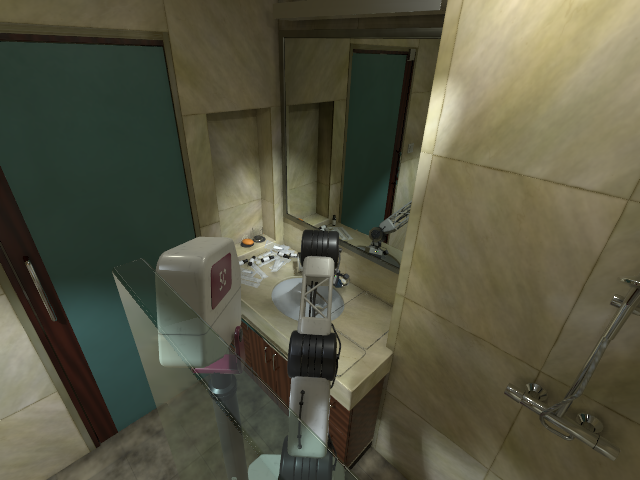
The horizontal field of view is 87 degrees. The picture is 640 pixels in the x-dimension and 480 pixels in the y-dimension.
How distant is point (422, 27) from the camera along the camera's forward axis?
1246 mm

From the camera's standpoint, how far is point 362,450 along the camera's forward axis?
73.44 inches

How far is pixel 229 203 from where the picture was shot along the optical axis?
2.121m

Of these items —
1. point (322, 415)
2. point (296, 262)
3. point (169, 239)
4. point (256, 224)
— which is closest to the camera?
point (322, 415)

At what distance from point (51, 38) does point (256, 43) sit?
0.868 metres

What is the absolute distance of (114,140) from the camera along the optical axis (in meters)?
1.425

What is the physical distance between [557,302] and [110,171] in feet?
5.714

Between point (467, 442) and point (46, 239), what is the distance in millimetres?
1950

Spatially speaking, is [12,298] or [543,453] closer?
[543,453]

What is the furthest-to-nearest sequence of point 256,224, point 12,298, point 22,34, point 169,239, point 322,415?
point 256,224, point 169,239, point 12,298, point 22,34, point 322,415

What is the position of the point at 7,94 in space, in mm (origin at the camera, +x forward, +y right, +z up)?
(1149, -1068, 497)

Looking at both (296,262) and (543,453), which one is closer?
(543,453)

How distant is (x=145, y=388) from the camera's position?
2014mm

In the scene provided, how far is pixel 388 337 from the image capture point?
1560mm

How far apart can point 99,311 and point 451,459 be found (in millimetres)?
1803

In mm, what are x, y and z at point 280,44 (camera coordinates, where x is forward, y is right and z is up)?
(1774, -208, 1031)

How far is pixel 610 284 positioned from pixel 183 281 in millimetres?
1043

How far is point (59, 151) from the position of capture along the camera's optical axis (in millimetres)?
1307

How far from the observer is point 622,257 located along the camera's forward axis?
2.784ft

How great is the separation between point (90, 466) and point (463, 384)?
199.8cm

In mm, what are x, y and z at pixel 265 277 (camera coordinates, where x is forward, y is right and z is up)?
(2047, -332, -228)

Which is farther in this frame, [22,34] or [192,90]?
[192,90]

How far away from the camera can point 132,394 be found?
196.3 centimetres
